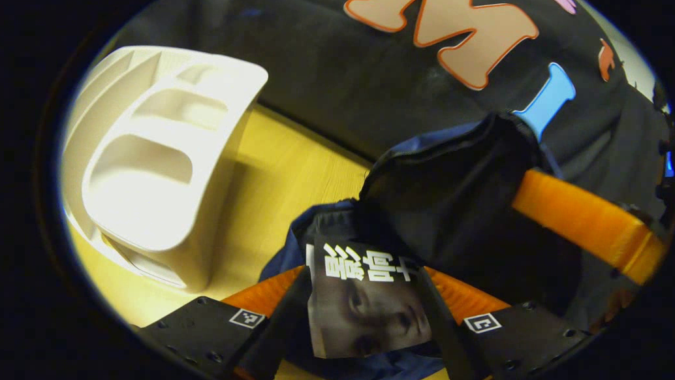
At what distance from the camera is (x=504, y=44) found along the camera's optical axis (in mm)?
199

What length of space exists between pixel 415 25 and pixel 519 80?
258 millimetres

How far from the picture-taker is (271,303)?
8.7 centimetres

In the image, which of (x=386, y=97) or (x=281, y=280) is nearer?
(x=281, y=280)

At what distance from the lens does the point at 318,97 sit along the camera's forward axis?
1.204ft

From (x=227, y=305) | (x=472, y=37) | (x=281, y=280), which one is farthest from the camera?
(x=472, y=37)

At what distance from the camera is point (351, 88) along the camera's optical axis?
33.9 centimetres

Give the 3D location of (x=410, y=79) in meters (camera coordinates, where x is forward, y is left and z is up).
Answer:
(0.307, -0.123, 0.225)

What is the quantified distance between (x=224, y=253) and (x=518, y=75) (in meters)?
0.686

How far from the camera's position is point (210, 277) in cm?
26.1

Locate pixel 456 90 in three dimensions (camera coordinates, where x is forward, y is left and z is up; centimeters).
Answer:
(30.7, -21.9, 21.7)

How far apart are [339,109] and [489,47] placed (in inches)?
13.04

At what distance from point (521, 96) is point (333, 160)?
476 millimetres

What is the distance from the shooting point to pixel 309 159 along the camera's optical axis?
0.466 m

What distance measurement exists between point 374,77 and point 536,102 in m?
0.398

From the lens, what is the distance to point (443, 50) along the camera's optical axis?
252 mm

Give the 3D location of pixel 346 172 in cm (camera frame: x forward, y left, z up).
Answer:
(48.3, -2.0, 4.5)

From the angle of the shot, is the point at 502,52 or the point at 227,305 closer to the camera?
the point at 227,305

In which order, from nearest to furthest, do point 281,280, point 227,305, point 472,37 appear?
1. point 227,305
2. point 281,280
3. point 472,37

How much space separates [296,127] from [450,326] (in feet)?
1.554

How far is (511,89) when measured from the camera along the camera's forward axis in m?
0.272

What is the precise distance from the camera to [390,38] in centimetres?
25.4
